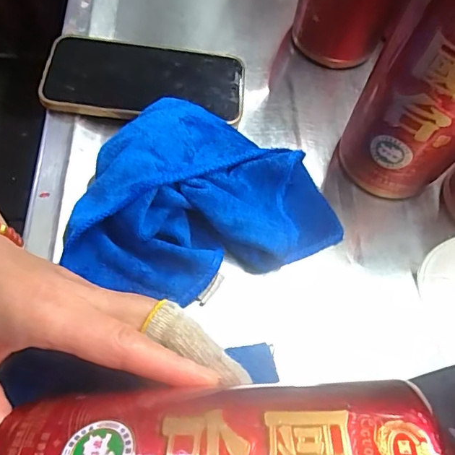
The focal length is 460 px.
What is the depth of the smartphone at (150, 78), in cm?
37.3
